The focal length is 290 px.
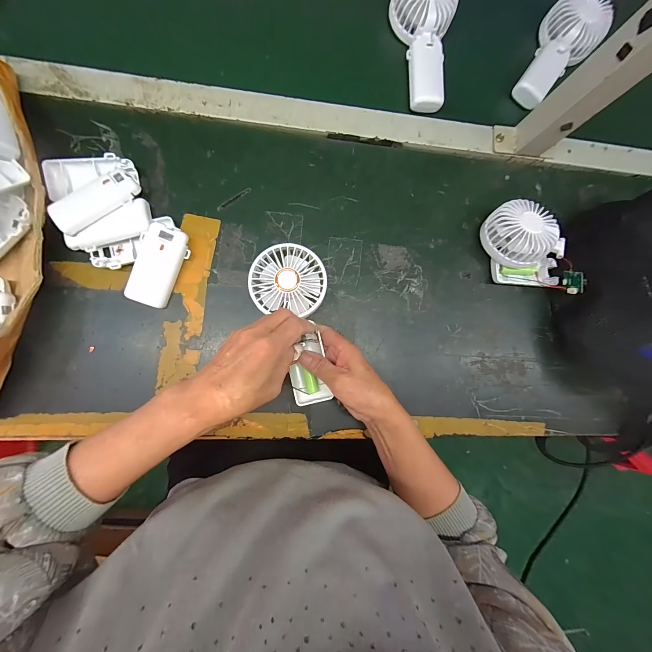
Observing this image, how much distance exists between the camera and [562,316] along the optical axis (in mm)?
404

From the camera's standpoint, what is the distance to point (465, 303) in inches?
15.65

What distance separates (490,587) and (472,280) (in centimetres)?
33.7

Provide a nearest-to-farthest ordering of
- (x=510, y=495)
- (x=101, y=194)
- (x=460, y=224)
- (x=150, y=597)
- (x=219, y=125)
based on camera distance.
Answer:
(x=150, y=597) < (x=101, y=194) < (x=219, y=125) < (x=460, y=224) < (x=510, y=495)

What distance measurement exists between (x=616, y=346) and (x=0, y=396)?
73.5 centimetres

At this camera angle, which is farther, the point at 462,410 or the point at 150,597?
the point at 462,410

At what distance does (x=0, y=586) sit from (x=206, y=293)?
274mm

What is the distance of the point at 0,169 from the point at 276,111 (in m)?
0.30

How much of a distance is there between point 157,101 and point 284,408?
40.9cm

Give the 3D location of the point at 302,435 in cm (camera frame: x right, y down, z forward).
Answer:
(-2.9, 13.5, 35.2)

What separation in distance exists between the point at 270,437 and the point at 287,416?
0.03 meters

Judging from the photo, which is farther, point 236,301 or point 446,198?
point 446,198

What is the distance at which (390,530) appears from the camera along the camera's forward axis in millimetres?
246

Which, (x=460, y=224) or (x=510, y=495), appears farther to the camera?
(x=510, y=495)

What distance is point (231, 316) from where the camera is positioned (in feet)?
1.16

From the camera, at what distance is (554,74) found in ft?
1.34

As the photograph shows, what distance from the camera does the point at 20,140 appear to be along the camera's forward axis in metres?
0.29

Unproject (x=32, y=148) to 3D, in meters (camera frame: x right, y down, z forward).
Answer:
(-0.312, -0.188, 0.304)

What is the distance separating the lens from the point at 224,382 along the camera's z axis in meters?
0.25

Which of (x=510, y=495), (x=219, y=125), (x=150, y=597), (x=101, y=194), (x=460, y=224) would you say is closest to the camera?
(x=150, y=597)

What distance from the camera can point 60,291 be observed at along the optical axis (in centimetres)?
33.0

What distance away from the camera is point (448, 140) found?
0.40m

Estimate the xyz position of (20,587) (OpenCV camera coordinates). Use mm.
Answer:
(-192, 165, 180)
